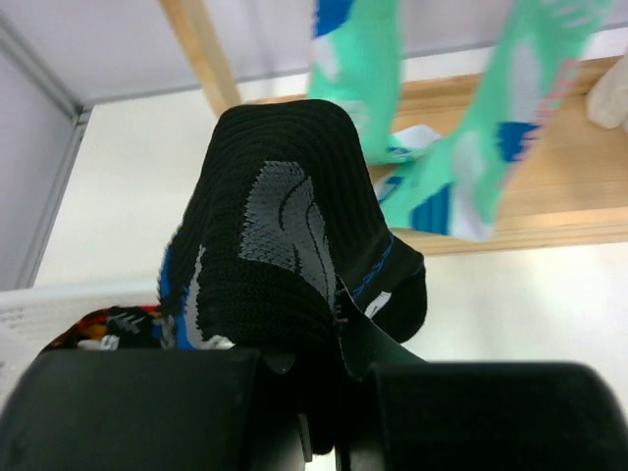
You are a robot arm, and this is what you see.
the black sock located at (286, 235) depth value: 9 centimeters.
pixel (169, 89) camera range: 66 centimeters.
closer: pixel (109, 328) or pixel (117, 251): Pixel (109, 328).
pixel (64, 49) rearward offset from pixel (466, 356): 22 centimeters.
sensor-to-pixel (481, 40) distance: 62 centimeters.
